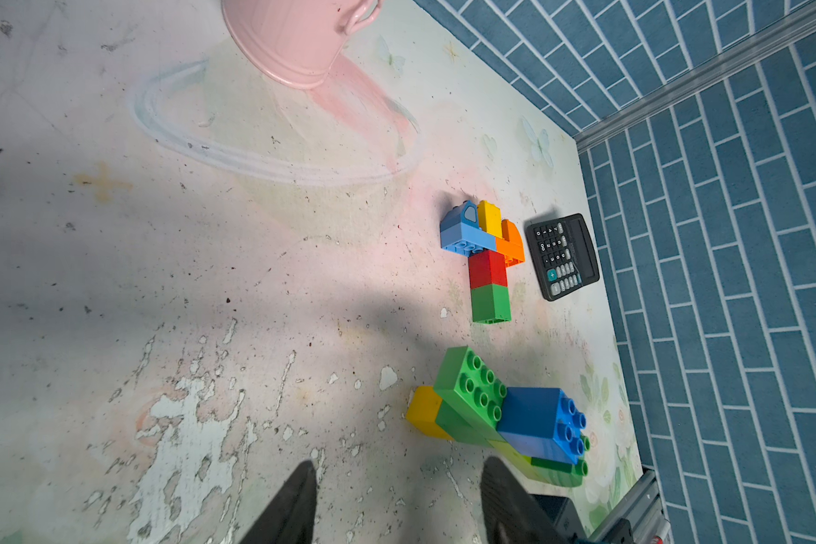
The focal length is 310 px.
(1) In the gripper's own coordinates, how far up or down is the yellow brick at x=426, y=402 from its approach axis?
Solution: In the gripper frame, the vertical correction needed to align with the yellow brick at x=426, y=402 is 12.3 centimeters down.
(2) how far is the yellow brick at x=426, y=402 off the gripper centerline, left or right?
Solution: Seen from the wrist camera, the yellow brick at x=426, y=402 is offset from the fingertips by 2.4 centimeters right.
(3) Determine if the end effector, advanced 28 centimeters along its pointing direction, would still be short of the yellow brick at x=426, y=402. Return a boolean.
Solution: false
